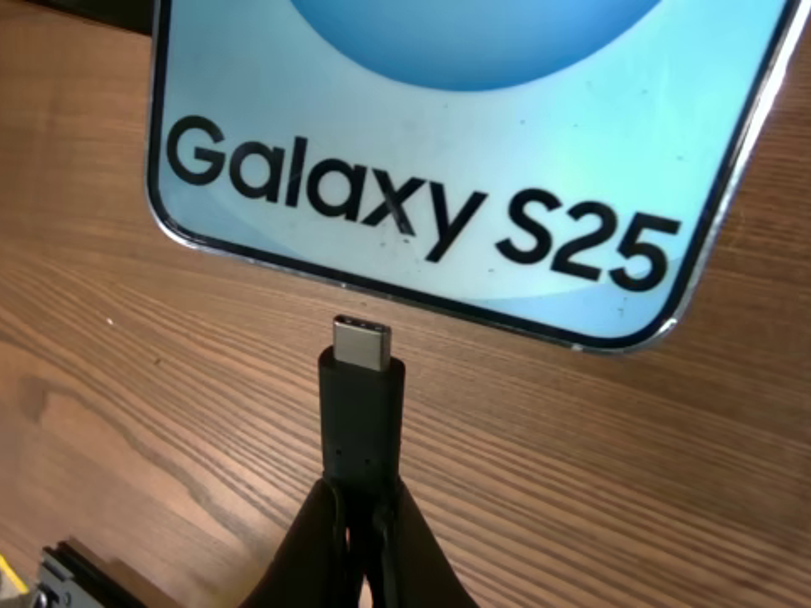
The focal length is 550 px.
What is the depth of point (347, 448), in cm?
8.6
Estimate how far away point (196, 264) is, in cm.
41.5
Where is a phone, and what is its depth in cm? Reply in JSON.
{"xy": [465, 157], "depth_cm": 6.2}
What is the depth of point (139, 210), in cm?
45.1
